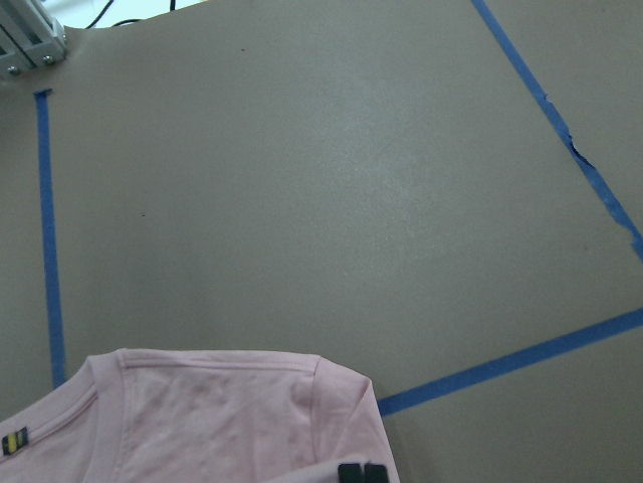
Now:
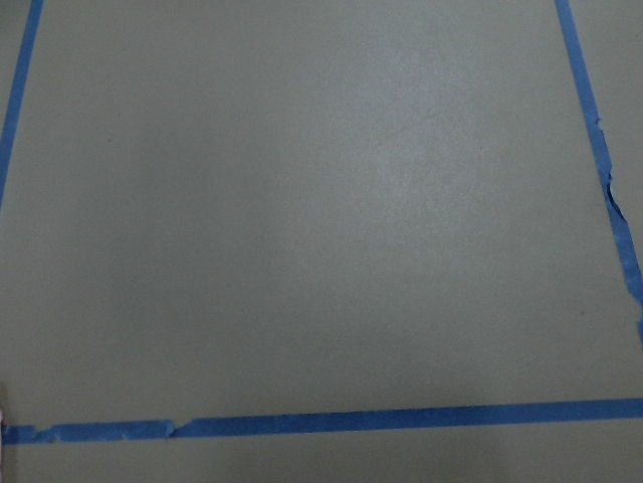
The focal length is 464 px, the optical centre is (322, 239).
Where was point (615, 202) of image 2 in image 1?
[581, 155]
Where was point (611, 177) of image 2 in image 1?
[571, 137]
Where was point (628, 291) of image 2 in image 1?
[615, 221]
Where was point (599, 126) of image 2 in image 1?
[547, 100]
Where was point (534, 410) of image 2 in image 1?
[575, 336]
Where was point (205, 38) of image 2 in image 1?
[202, 111]
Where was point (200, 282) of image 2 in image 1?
[260, 311]
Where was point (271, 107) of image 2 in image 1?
[276, 152]
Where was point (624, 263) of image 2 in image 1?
[604, 200]
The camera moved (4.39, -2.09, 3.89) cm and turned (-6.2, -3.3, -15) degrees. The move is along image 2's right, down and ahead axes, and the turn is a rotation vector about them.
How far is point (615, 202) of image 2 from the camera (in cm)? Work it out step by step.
In image 1: (581, 155)
Lens distortion: small
With the camera's turn undone = (581, 155) rotated by (6.2, 3.3, 15) degrees = (643, 177)
Parallax in x = 643 - 615 = 28 px
Pixels from centre = 643 - 322 = 321 px
Depth = (focal length · move right - pixels from centre · move ahead) / parallax = (464 · 4.39 - 321 · 3.89) / 28 = (2036.96 - 1248.69) / 28 = 788.27 / 28 = 28.2 cm
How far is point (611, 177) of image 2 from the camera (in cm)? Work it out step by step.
In image 1: (571, 137)
Lens distortion: small
With the camera's turn undone = (571, 137) rotated by (6.2, 3.3, 15) degrees = (639, 155)
Parallax in x = 639 - 611 = 28 px
Pixels from centre = 639 - 322 = 317 px
Depth = (focal length · move right - pixels from centre · move ahead) / parallax = (464 · 4.39 - 317 · 3.89) / 28 = (2036.96 - 1233.13) / 28 = 803.83 / 28 = 28.7 cm
